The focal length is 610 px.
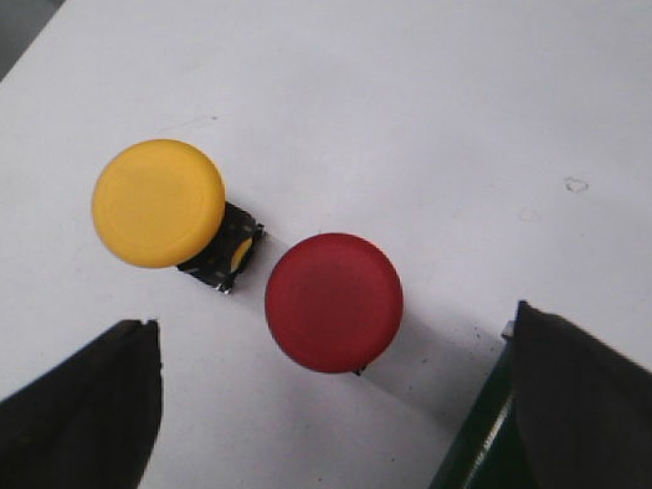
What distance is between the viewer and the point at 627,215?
0.797ft

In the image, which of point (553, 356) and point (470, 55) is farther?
point (470, 55)

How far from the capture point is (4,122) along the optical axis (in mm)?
265

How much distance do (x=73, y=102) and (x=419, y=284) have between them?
6.60 inches

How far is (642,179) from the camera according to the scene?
24.5cm

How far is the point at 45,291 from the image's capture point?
0.251 metres

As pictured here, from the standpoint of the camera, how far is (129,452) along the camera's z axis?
0.101m

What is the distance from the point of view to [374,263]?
0.170m

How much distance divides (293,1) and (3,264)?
166mm

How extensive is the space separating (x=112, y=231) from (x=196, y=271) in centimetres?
3.9

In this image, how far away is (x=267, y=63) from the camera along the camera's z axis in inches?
10.38

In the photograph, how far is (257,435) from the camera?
23.6cm

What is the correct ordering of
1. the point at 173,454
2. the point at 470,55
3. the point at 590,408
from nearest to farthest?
1. the point at 590,408
2. the point at 173,454
3. the point at 470,55

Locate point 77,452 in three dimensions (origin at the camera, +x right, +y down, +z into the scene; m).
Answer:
(-0.033, 0.028, 0.083)

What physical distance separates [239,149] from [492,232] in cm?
11.1

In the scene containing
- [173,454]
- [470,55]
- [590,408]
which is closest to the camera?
[590,408]

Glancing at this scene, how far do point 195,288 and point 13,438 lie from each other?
178 millimetres

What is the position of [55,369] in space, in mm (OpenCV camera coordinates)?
(-40, 18, 92)

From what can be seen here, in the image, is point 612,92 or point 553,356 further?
point 612,92

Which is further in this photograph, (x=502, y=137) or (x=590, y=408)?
(x=502, y=137)

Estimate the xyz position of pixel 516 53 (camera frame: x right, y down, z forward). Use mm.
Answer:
(82, -82, 259)

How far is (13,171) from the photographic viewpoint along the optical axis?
0.261 m

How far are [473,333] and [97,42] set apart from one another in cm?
20.4
